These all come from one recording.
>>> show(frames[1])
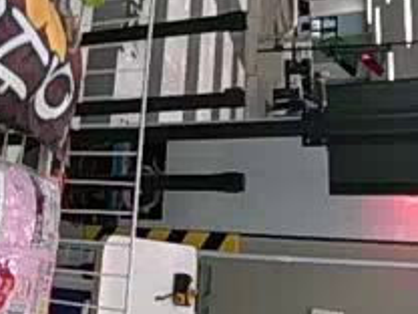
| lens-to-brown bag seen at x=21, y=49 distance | 0.3 metres |
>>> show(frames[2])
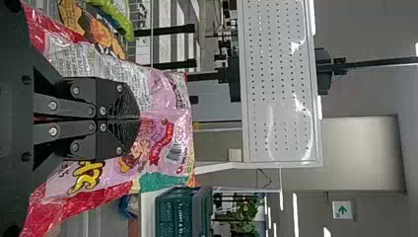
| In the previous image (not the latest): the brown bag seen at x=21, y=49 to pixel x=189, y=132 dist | 1.1 metres |
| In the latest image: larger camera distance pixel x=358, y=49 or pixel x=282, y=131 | Pixel x=358, y=49 |
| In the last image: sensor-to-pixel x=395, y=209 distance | 2.5 metres |
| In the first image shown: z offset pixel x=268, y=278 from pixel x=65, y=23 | 1.6 metres |
